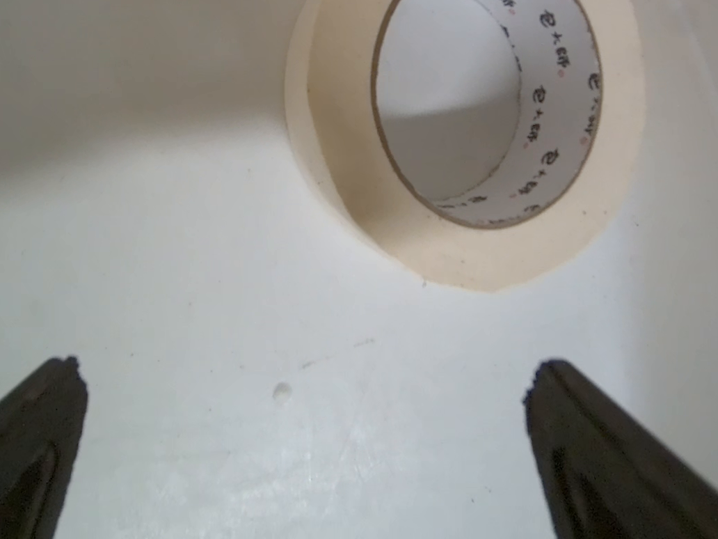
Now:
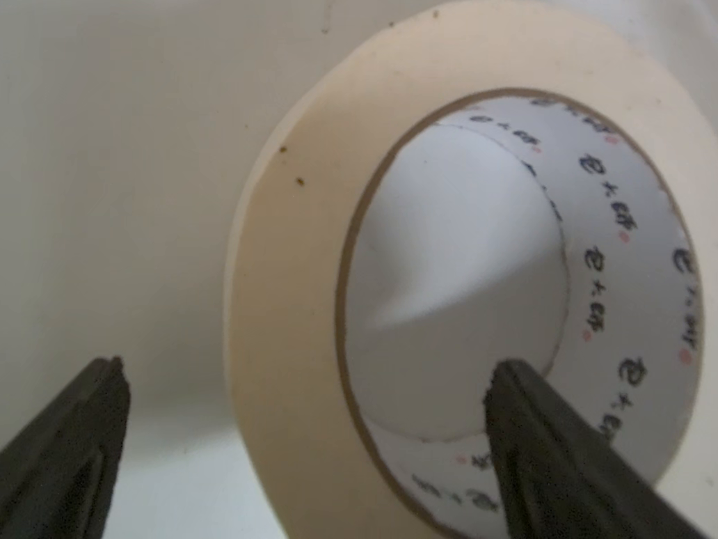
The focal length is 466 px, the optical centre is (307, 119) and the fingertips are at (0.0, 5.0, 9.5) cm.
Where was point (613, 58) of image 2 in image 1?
out of view
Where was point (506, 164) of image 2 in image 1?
[488, 26]
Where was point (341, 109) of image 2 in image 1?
out of view
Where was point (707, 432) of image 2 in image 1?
[588, 184]
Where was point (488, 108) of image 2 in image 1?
out of view
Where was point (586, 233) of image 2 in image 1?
[536, 76]
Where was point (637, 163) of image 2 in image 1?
[575, 12]
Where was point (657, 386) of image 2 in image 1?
[563, 162]
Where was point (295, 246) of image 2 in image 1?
[352, 14]
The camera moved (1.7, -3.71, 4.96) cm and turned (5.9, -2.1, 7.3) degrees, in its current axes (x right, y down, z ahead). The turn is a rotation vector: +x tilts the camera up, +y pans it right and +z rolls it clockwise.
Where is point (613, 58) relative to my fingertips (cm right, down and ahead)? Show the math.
Match in image 1: out of view, so can't triangulate
Depth by eye ≈ 10.4 cm
Right of the camera = (x − centre x) × depth / focal length = (613 − 307) × 10.4 / 466 = 6.8 cm
Down from the camera = (y − centre y) × depth / focal length = (58 − 119) × 10.4 / 466 = -1.4 cm
From the fingertips = (right, down, depth) − fingertips = (6.8, -1.4, 10.4) − (0.0, 5.0, 9.5) = (6.8, -6.4, 0.9) cm
Would the fingertips close on that exact spot? no
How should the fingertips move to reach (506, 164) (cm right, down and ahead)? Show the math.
Match in image 1: (488, 26)
Lens distortion: small, but non-square pixels can throw off triangulation
Depth by eye ≈ 13.1 cm
Right of the camera = (x − centre x) × depth / focal length = (506 − 307) × 13.1 / 466 = 5.6 cm
Down from the camera = (y − centre y) × depth / focal length = (164 − 119) × 13.1 / 466 = 1.3 cm
From the fingertips = (right, down, depth) − fingertips = (5.6, 1.3, 13.1) − (0.0, 5.0, 9.5) = (5.6, -3.7, 3.6) cm
Would the fingertips close on that exact spot? no
